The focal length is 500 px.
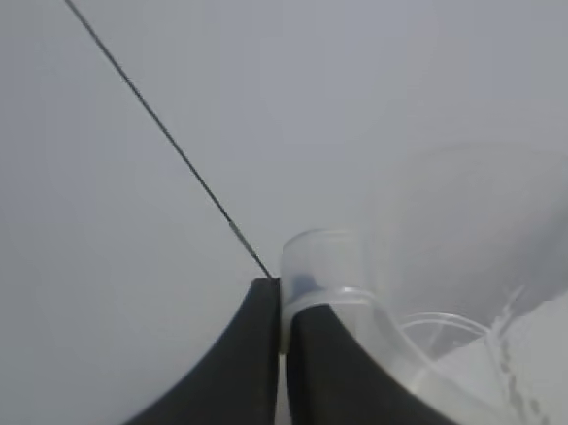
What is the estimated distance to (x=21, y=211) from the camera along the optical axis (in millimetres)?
440

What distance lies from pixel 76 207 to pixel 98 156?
0.049 meters

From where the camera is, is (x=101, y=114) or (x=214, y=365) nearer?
(x=214, y=365)

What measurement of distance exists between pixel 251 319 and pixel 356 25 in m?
0.350

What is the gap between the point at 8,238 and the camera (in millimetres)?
445

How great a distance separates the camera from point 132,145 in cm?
42.7

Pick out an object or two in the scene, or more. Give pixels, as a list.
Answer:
- rice scoop (399, 295)

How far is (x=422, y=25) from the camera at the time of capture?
1.280 feet

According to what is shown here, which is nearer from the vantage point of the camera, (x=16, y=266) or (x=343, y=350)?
(x=343, y=350)

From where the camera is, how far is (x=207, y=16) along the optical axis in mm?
406

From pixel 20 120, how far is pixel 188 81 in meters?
0.147

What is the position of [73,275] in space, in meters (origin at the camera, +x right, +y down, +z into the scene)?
(-0.186, 0.055, 0.449)

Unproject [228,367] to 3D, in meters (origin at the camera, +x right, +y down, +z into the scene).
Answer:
(-0.009, 0.025, 0.082)

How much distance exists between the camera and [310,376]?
79mm

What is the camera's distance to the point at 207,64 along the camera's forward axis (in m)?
0.413

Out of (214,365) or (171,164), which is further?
(171,164)

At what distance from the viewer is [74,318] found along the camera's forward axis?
17.99 inches
